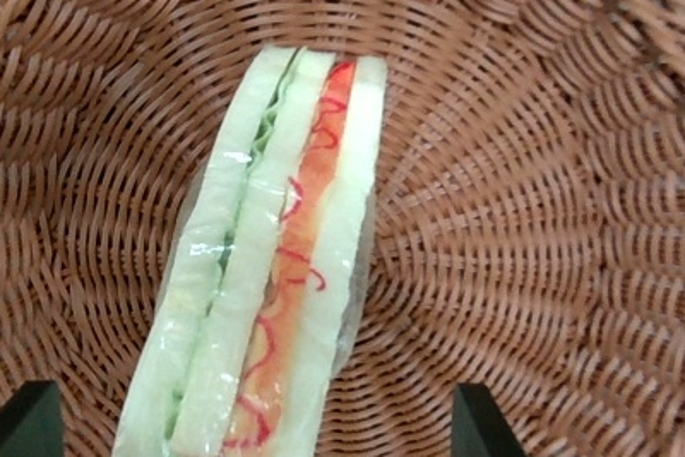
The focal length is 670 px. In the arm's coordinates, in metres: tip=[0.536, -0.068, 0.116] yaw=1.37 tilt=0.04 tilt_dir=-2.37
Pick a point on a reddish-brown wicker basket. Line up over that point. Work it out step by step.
Reddish-brown wicker basket: at (562, 207)
Where the gripper would land: (262, 393)
Gap right in the picture ≈ 0.108 m
Gap up in the picture ≈ 0.027 m
Picture right, in the arm's axes = (cos(yaw), sin(yaw)) = (cos(1.37), sin(1.37)) = (0.199, 0.980)
Picture up, in the arm's axes = (-sin(yaw), cos(yaw)) = (-0.980, 0.199)
Move = gap right × picture right + gap up × picture up = 0.108 × (0.199, 0.980) + 0.027 × (-0.980, 0.199) = (-0.005, 0.111) m
Goal = tip + move = (0.536, -0.068) + (-0.005, 0.111) = (0.531, 0.043) m
Length of the move = √((-0.005)² + 0.111²) = 0.111 m
Lined up already (within 0.02 m)? 0.111 ≥ 0.02, so no
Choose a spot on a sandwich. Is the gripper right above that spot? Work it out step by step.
Sandwich: at (266, 295)
Where the gripper would land: (262, 393)
Gap right in the picture ≈ 0.000 m
Gap up in the picture ≈ 0.019 m
Picture right, in the arm's axes = (cos(yaw), sin(yaw)) = (cos(1.37), sin(1.37)) = (0.199, 0.980)
Picture up, in the arm's axes = (-sin(yaw), cos(yaw)) = (-0.980, 0.199)
Move = gap right × picture right + gap up × picture up = 0.000 × (0.199, 0.980) + 0.019 × (-0.980, 0.199) = (-0.019, 0.004) m
Goal = tip + move = (0.536, -0.068) + (-0.019, 0.004) = (0.517, -0.064) m
Length of the move = √((-0.019)² + 0.004²) = 0.019 m
Lined up (within 0.02 m)? 0.019 < 0.02, so yes
